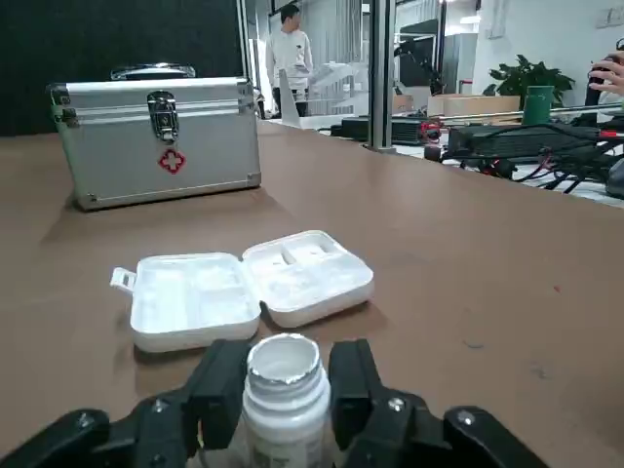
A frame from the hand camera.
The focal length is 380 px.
For this image, determine the depth of the spot at pixel (464, 428). -> Around 91 millimetres
Judging from the image, how far is the spot at pixel (598, 75) from the spot at pixel (536, 76)? -> Around 2619 millimetres
If I'm looking through this camera, how far away is the spot at pixel (536, 76)? -> Around 3184 millimetres
Any idea how far the spot at pixel (464, 428) is from the spot at pixel (330, 111)? -> Around 1545 millimetres
How far from the camera would you say the spot at pixel (330, 111) is? -> Around 1530 millimetres
